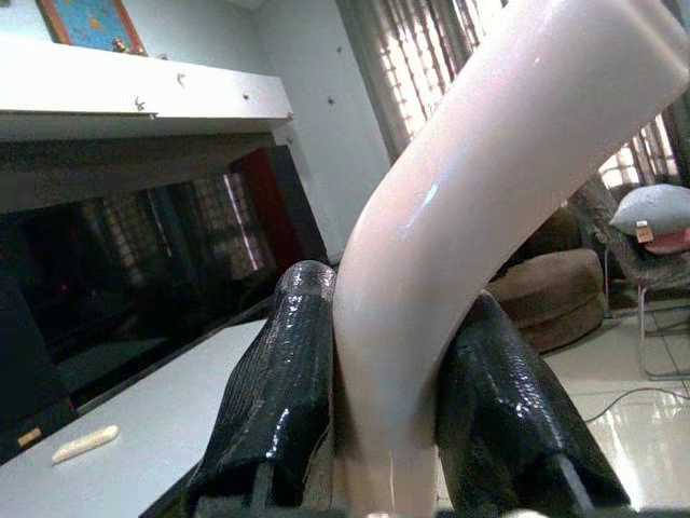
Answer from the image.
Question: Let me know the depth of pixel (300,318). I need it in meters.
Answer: 0.066 m

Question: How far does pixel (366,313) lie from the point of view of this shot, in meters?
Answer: 0.067 m

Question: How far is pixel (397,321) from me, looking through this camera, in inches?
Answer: 2.6 in

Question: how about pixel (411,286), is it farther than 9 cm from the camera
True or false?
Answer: false

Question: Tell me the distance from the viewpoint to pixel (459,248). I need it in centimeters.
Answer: 6.2 cm

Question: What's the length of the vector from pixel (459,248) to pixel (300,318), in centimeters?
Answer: 2.6 cm

